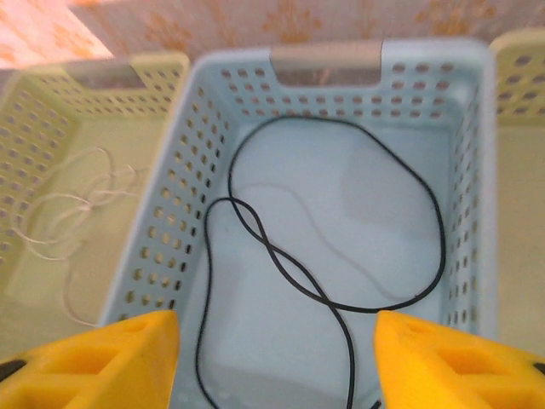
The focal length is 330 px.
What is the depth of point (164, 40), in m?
0.375
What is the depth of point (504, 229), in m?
0.234
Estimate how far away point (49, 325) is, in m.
0.306
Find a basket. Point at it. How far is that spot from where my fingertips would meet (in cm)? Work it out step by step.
Where the fingertips would meet: pixel (277, 327), depth ≈ 9.3 cm
Basket: pixel (65, 110), depth ≈ 37.7 cm
Ahead = object depth - fingertip depth = 37.7 - 9.3 = 28.4 cm
Right of the fingertips ≈ -24.2 cm
Down from the fingertips ≈ -14.0 cm
Total distance = √(ahead² + right² + down²) = √(28.4² + (-24.2)² + (-14.0)²) = 39.9 cm
